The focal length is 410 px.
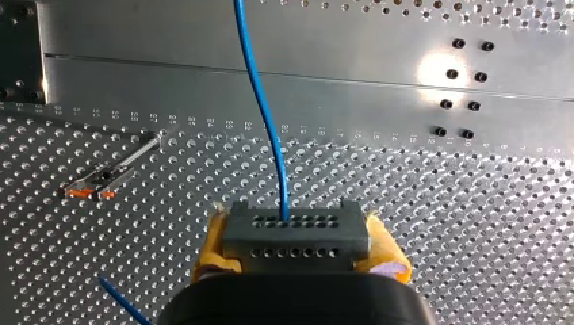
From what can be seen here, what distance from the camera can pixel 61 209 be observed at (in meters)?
0.465

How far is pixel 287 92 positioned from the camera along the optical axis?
42.6cm

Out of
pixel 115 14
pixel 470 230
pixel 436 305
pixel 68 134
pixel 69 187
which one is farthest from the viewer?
pixel 436 305

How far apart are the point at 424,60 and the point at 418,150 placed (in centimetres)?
9.6

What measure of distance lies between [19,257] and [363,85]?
44.4 cm

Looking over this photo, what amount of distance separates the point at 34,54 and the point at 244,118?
217 millimetres

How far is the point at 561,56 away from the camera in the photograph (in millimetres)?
417

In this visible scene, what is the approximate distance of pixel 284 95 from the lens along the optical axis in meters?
0.427

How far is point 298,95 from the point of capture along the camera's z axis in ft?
1.403

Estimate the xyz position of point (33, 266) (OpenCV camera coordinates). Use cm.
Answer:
(-30.4, 11.0, 48.7)

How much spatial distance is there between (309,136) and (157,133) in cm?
16.3

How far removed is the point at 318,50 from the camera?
41.4 cm

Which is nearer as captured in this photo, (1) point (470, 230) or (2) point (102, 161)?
(2) point (102, 161)

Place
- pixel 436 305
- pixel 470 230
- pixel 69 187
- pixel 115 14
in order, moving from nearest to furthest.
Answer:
pixel 69 187, pixel 115 14, pixel 470 230, pixel 436 305

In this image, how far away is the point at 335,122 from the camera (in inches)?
17.20

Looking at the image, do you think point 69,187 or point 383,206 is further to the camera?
point 383,206

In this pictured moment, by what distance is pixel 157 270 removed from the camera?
49.4 cm

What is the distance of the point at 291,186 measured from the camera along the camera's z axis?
0.459m

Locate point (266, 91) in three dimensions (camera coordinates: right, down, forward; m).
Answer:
(-0.024, -0.086, 0.426)

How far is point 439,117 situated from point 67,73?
1.280 feet

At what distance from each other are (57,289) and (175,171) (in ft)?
0.707

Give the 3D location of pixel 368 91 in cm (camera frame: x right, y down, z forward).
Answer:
(8.4, -8.6, 42.7)

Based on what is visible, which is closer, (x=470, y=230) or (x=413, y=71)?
(x=413, y=71)
